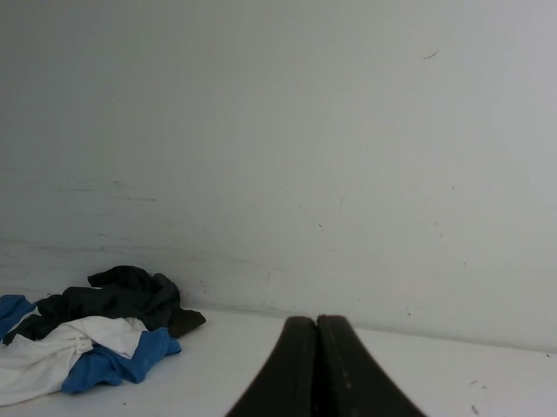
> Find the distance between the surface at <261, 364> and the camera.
Approximately 80.2 centimetres.
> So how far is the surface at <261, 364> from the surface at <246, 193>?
Approximately 30.2 centimetres.
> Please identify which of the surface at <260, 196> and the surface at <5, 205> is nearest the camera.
The surface at <260, 196>.
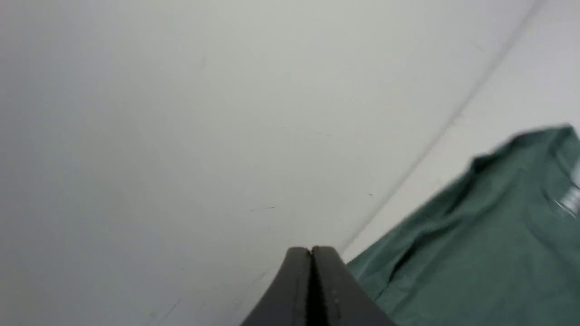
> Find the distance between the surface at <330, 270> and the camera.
Approximately 9.8 centimetres.
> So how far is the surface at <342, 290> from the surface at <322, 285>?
Approximately 0.6 centimetres.
